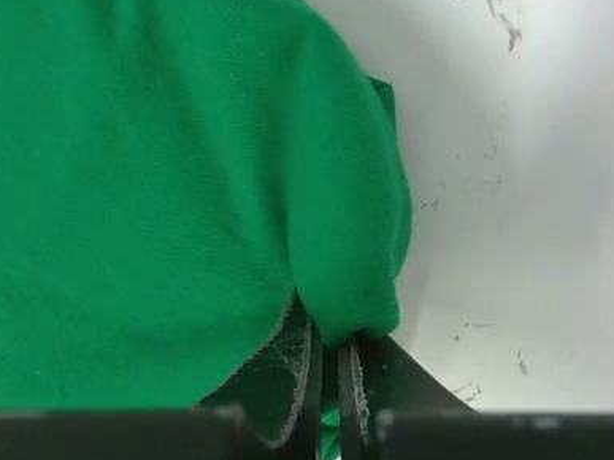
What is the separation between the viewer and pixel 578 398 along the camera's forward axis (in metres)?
0.148

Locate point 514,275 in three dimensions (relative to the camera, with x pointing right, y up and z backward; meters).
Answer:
(0.049, -0.011, -0.144)

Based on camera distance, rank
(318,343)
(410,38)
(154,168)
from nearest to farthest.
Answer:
(318,343) → (410,38) → (154,168)

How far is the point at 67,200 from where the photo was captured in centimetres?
16.8

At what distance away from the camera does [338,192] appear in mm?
127

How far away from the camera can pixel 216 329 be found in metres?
0.163

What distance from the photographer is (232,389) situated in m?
0.087

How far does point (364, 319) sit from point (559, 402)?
6.7 centimetres

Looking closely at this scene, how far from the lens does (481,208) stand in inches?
5.59

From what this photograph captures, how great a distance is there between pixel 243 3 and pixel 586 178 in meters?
0.085

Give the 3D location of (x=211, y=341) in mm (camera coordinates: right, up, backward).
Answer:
(-25, -29, -165)

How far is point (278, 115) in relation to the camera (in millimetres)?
140

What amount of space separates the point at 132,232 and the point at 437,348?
0.084 metres

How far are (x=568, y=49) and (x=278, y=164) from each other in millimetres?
67

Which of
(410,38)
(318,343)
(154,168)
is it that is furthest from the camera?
(154,168)

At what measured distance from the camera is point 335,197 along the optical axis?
0.127 m

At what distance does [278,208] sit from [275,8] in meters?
0.045

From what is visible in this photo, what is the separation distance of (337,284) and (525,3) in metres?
0.071

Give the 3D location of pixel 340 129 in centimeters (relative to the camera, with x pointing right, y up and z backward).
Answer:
(0.7, 2.1, -13.1)

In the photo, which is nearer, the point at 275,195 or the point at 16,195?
the point at 275,195

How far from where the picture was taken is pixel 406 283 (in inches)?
6.08

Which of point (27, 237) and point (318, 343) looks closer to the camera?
point (318, 343)
